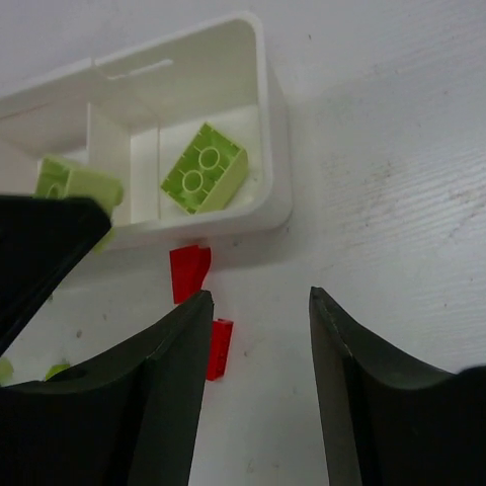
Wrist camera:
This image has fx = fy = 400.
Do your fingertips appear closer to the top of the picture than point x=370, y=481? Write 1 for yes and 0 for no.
1

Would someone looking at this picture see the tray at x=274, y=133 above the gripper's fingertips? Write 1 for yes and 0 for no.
1

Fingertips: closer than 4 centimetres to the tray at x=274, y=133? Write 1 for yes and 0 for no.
0

